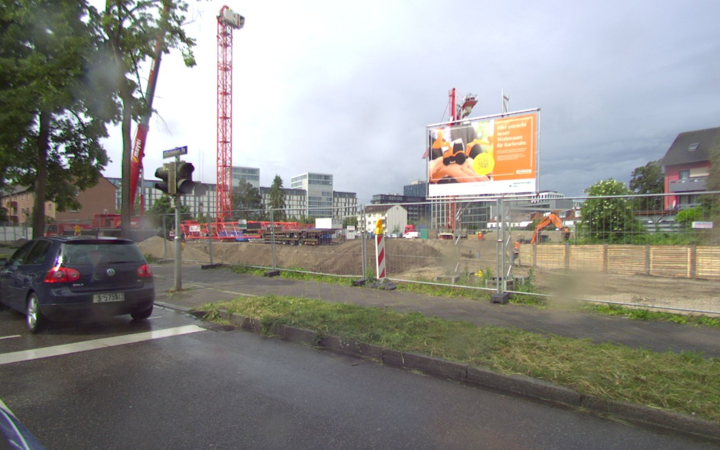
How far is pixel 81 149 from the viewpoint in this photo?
17917 mm

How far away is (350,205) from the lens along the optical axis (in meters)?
10.6

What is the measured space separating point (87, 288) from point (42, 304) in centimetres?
97

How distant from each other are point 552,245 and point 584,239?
851cm

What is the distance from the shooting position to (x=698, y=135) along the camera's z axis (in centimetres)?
5097

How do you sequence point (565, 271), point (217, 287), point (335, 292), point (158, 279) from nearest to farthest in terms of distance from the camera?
1. point (158, 279)
2. point (335, 292)
3. point (217, 287)
4. point (565, 271)

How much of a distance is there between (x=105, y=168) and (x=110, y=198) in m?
63.5

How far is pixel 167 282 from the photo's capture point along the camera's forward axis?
249 inches

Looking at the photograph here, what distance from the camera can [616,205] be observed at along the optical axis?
37.6 metres

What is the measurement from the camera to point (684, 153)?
162 feet

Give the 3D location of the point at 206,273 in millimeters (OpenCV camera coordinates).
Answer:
(-5061, 1557, 13423)

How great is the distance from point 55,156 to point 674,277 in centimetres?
4281

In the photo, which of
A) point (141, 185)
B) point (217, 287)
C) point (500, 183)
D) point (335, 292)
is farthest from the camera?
point (141, 185)

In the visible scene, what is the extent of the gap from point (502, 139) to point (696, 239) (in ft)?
109

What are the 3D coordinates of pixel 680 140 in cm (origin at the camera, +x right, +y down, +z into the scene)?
(3903, -1002, 5186)

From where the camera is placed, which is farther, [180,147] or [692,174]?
[692,174]

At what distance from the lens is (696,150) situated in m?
48.6

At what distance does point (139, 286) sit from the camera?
5983 millimetres

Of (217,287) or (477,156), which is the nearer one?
(217,287)

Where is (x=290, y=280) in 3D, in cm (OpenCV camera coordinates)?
(-196, 151, 1155)

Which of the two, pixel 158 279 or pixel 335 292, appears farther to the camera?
pixel 335 292

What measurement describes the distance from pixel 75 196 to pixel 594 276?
1450 inches

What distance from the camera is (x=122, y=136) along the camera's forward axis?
11.9 metres
